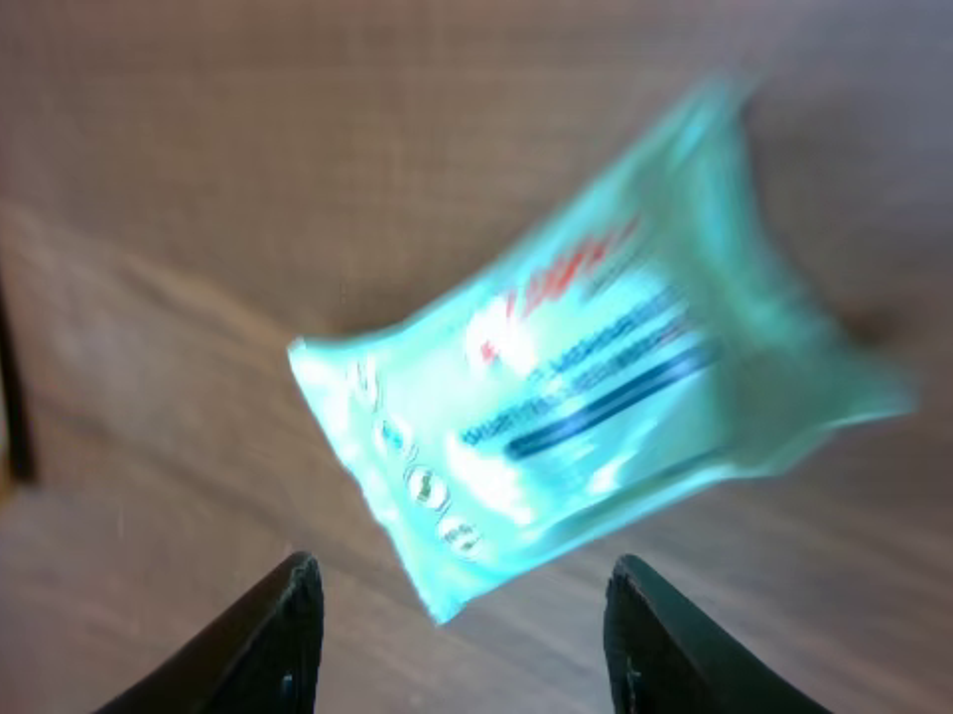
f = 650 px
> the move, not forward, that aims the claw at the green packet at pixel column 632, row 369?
Right by 3.5 centimetres, up by 1.3 centimetres.
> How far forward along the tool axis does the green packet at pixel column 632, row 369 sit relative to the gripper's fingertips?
4.8 centimetres.
